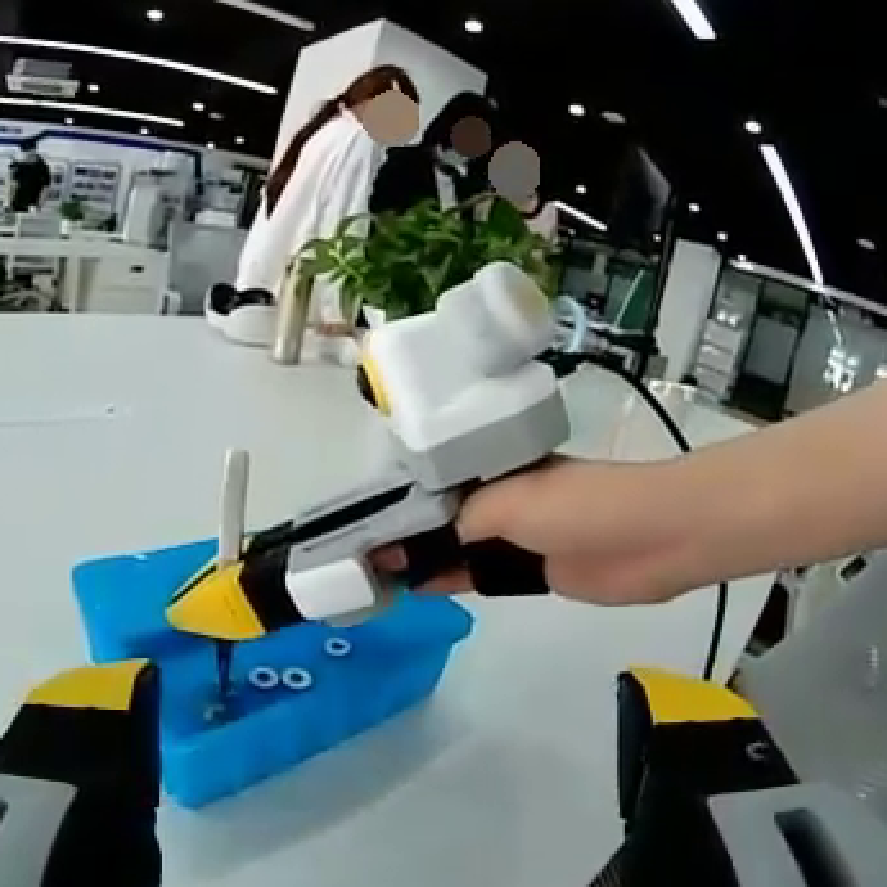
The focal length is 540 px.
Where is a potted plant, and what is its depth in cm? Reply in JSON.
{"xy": [394, 263], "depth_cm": 73.1}
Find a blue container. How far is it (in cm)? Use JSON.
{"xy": [273, 731], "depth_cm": 17.7}
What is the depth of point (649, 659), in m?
0.321
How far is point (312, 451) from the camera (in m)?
0.567
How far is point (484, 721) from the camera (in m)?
0.253
